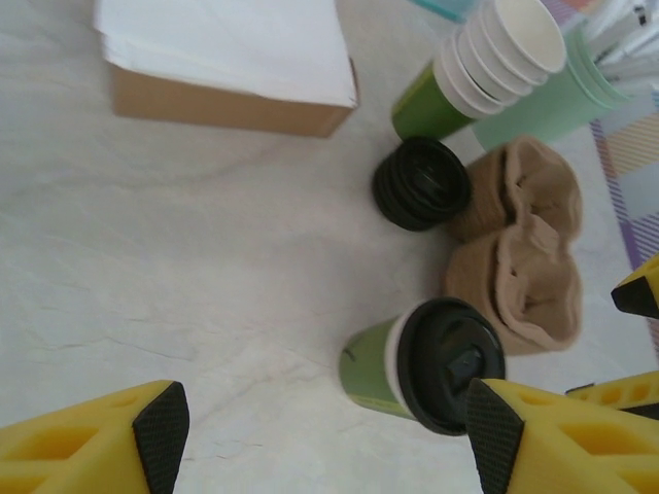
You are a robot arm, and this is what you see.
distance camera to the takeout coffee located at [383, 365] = 26.9 cm
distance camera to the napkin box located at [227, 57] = 32.0 cm
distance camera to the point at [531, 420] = 6.8 cm
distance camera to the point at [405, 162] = 39.9 cm
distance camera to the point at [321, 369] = 34.6 cm
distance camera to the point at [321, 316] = 36.1 cm
